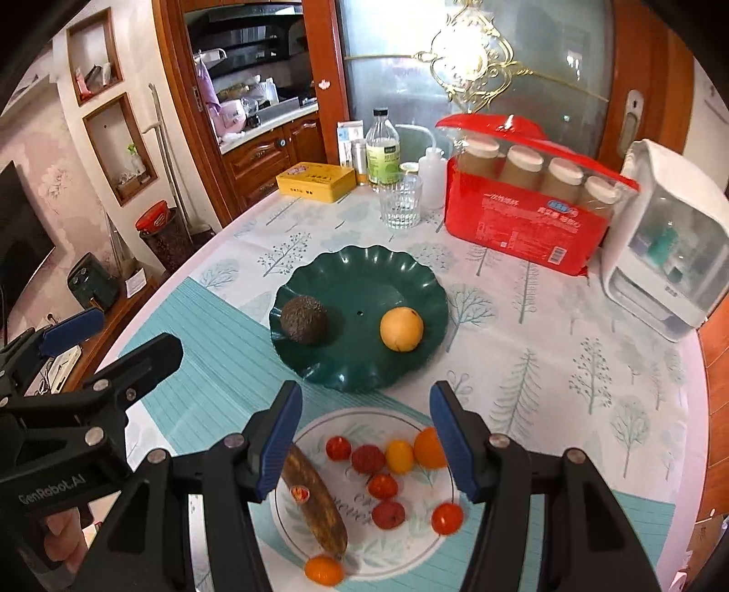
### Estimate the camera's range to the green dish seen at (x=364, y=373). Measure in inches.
About 13 in

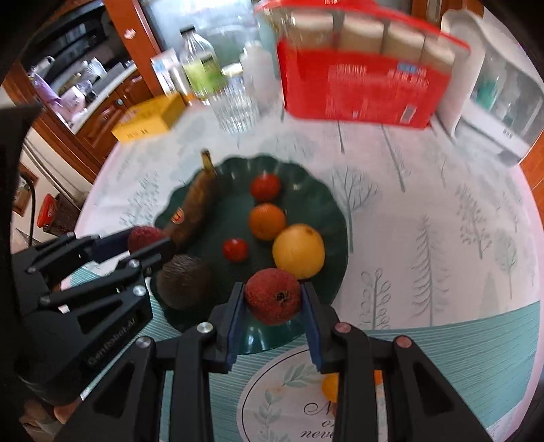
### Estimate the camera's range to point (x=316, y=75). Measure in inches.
About 9 in

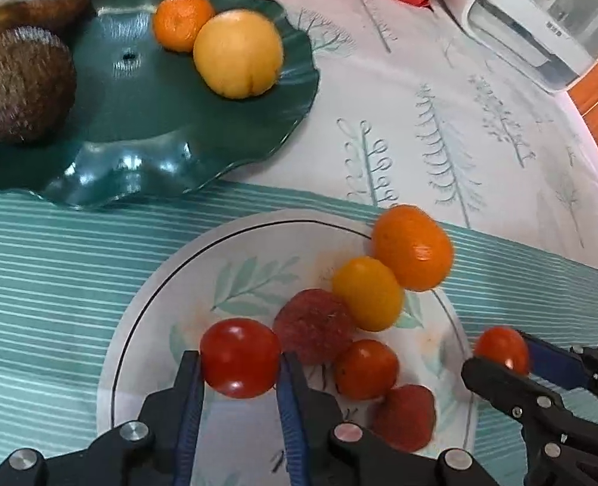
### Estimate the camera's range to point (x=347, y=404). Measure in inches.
About 6 in

